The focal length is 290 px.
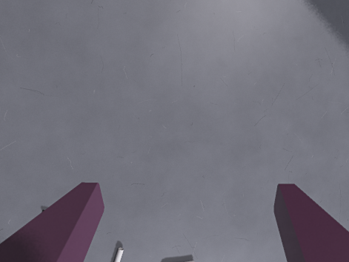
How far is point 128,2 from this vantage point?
320mm

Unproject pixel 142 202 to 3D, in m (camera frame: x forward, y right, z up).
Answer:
(0.346, -0.037, -0.085)

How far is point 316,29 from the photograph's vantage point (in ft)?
1.18

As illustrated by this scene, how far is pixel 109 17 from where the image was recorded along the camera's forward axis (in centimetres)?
31.9

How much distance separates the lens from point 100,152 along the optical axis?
1.089ft

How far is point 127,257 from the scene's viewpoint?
13.78 inches

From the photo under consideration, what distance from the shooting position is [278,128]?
36.5 cm

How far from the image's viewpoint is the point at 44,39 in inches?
12.27

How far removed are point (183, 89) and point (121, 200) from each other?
0.15 m

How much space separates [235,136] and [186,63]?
0.11 metres

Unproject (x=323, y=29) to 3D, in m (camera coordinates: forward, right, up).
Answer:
(0.362, 0.194, 0.131)

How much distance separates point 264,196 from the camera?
373 millimetres

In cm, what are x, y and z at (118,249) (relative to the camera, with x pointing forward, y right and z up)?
(34.2, -6.4, -13.8)

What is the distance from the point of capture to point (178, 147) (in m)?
0.35
